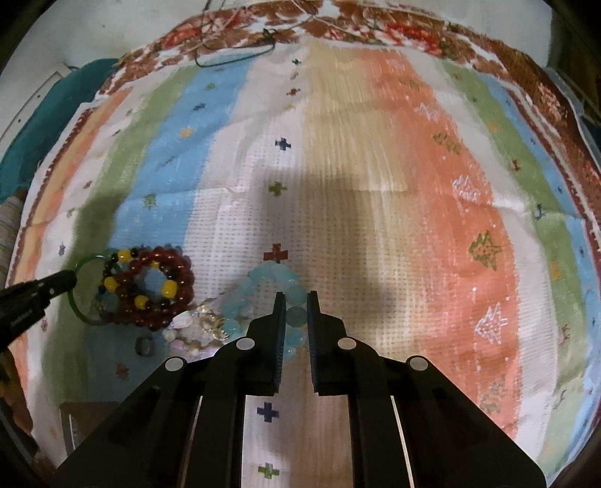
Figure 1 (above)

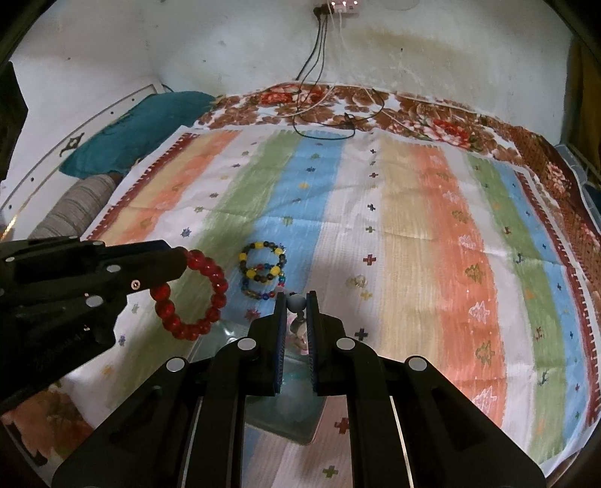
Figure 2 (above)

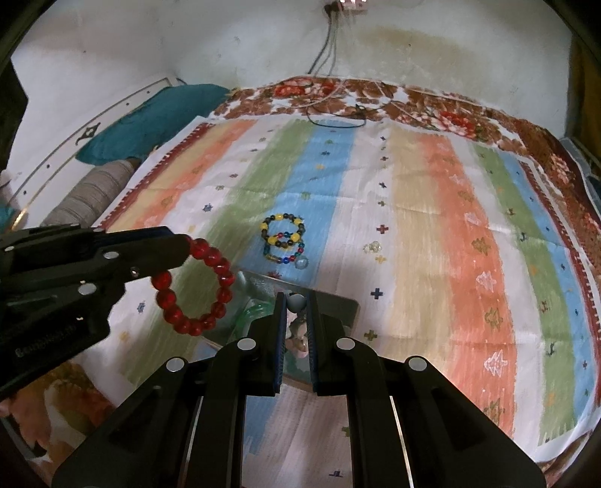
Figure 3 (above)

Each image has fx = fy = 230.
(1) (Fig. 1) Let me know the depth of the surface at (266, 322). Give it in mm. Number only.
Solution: 92
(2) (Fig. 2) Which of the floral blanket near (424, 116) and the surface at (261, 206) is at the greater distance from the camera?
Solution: floral blanket near (424, 116)
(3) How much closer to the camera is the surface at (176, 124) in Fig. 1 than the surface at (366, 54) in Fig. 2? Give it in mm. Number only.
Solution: 374
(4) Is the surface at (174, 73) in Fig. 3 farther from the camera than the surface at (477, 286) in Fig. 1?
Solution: yes
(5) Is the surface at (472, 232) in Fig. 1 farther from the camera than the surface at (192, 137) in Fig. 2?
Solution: no
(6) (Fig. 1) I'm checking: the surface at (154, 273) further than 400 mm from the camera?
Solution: no
